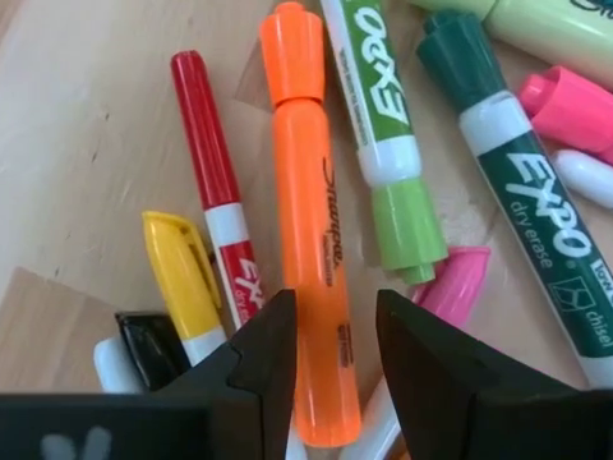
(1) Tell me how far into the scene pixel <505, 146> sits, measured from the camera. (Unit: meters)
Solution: 0.113 meters
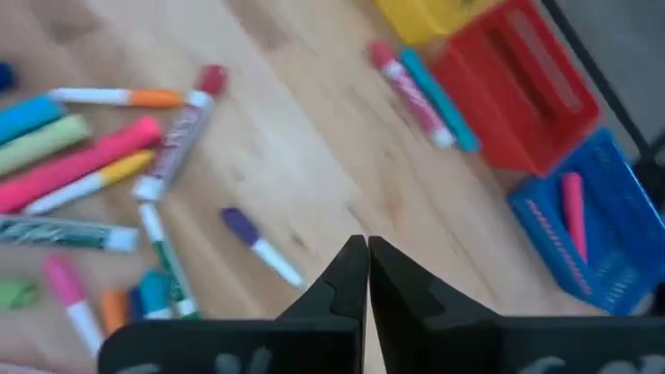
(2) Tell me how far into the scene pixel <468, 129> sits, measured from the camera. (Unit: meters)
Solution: 0.333 meters
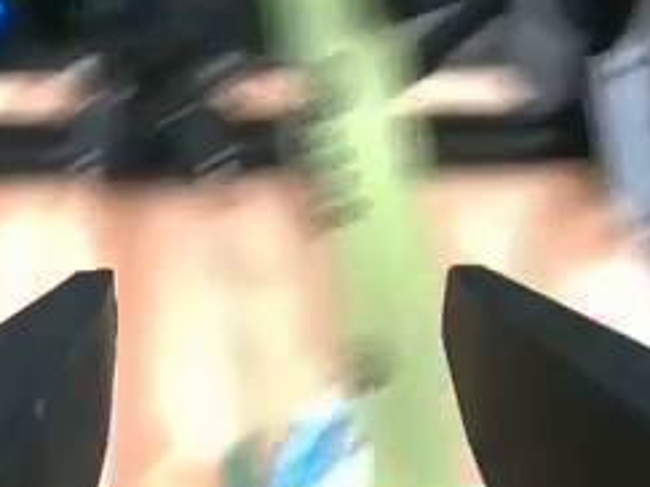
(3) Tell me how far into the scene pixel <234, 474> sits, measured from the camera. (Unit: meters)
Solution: 0.465 meters
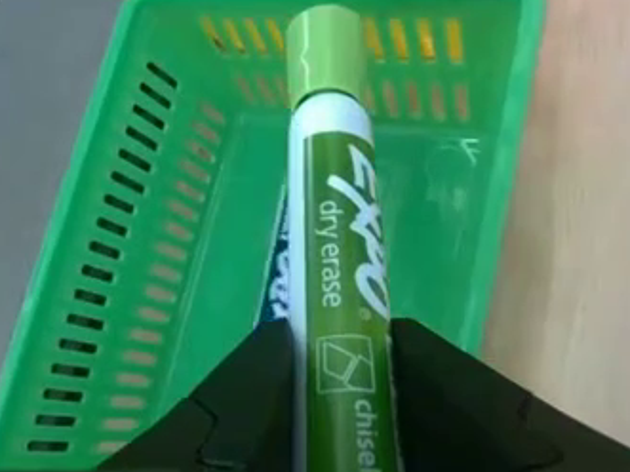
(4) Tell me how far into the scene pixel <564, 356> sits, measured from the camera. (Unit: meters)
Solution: 0.166 meters
